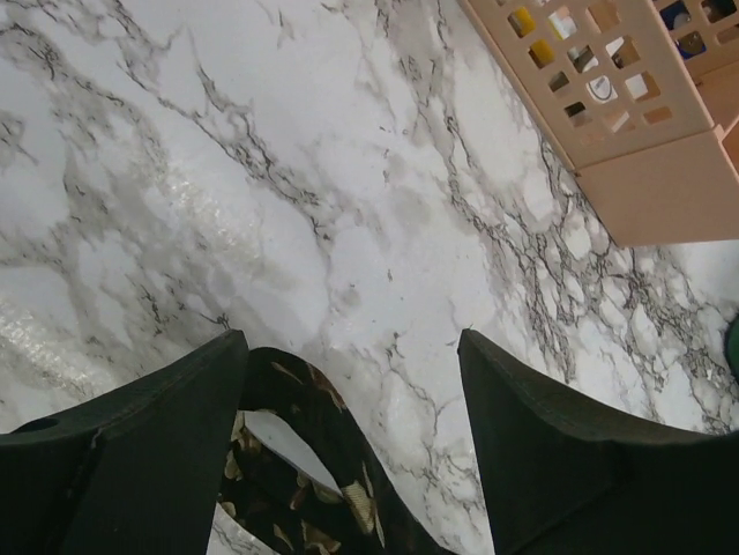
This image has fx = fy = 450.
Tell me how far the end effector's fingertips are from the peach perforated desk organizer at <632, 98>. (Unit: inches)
My estimate: 7.9 in.
